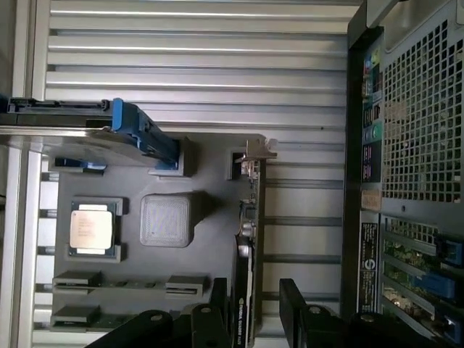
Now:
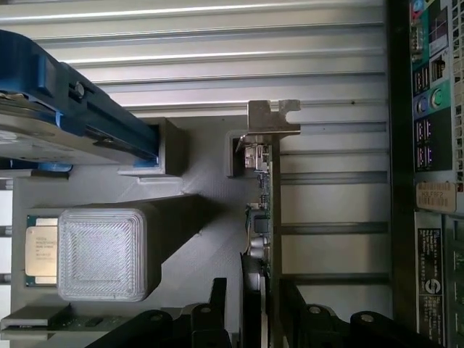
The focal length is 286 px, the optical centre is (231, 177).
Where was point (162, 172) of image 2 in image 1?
[181, 174]
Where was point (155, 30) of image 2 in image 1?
[175, 63]
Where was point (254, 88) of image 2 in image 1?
[248, 113]
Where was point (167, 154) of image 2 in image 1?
[185, 161]
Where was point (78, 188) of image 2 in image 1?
[110, 182]
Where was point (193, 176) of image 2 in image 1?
[200, 178]
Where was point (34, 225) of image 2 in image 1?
[77, 209]
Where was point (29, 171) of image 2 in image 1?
[81, 169]
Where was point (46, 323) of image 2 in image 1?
[86, 282]
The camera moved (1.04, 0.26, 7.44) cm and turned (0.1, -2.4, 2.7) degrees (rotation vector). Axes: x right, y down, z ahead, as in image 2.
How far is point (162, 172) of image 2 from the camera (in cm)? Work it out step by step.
In image 1: (181, 174)
Lens distortion: small
With the camera's turn undone = (181, 174) rotated by (-0.1, 2.4, -2.7) degrees = (193, 177)
Shift in x = 193 - 162 = 31 px
Pixels from centre = 193 - 231 = -38 px
Depth = (focal length * move right - pixels from centre * move ahead) / shift = (286 * 1.04 - (-38) * 7.44) / 31 = (297.44 - (-282.72)) / 31 = 580.16 / 31 = 18.7 cm
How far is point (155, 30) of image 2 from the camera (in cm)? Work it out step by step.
In image 1: (175, 63)
Lens distortion: small
With the camera's turn undone = (175, 63) rotated by (-0.1, 2.4, -2.7) degrees = (182, 67)
Shift in y = 67 - 30 = 37 px
Pixels from centre = 67 - 177 = -110 px
Depth = (focal length * move down - pixels from centre * move ahead) / shift = (286 * 0.26 - (-110) * 7.44) / 37 = (74.36 - (-818.4)) / 37 = 892.76 / 37 = 24.1 cm
